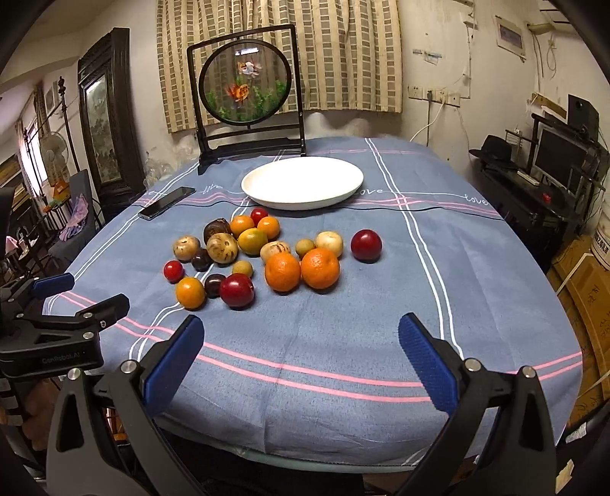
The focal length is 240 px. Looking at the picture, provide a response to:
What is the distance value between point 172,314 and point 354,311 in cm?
20.5

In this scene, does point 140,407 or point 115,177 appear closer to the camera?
point 140,407

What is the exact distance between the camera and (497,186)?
0.859 meters

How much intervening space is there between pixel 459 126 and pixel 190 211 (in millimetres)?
1475

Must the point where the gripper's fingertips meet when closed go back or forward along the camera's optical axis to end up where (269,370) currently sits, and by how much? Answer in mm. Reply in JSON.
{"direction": "forward", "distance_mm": 45}

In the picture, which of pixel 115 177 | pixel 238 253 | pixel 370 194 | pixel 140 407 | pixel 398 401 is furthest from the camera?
pixel 115 177

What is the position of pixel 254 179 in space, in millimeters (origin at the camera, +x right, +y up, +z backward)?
(-109, 158, -512)

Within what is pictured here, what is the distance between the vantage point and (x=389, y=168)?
0.539 m

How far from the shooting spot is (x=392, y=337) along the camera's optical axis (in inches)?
8.04

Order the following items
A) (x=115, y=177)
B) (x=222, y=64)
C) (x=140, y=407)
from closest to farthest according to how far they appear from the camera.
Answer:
(x=140, y=407), (x=222, y=64), (x=115, y=177)

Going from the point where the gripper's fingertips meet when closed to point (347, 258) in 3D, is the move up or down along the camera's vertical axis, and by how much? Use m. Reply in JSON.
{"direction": "up", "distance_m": 0.024}

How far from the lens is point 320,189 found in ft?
1.567

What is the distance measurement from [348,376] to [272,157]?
690mm

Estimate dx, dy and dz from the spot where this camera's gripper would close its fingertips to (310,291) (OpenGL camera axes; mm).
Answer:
(9, -12, -139)

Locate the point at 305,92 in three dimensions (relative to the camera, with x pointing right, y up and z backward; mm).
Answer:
(17, 853, -1076)

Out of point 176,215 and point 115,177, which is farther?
point 115,177

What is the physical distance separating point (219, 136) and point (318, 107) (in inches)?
27.19

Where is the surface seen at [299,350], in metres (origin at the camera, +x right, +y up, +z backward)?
(-0.003, -0.089, -0.192)

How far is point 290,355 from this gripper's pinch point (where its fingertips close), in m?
0.080

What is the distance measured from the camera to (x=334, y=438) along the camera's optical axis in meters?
0.134

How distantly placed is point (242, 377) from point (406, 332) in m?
0.140

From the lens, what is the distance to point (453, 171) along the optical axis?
535mm

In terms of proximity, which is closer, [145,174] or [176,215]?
[176,215]

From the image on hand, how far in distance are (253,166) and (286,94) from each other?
0.822ft

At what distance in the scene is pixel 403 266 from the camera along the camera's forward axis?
0.285 metres

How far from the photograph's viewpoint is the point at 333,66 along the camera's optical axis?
926 millimetres

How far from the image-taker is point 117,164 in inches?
49.29
